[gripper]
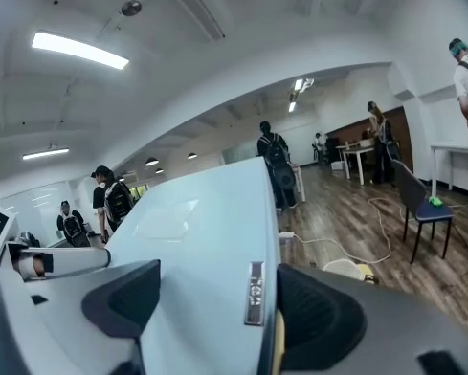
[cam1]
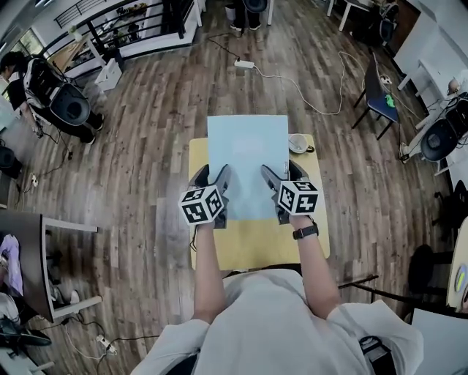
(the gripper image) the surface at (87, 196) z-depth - 12.3 feet
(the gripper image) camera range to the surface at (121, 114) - 9.5 feet
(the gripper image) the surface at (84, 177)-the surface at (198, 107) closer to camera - the surface at (198, 107)
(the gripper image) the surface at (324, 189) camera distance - 10.9 feet
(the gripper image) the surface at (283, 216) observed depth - 8.1 feet
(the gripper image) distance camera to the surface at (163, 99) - 8.4 feet
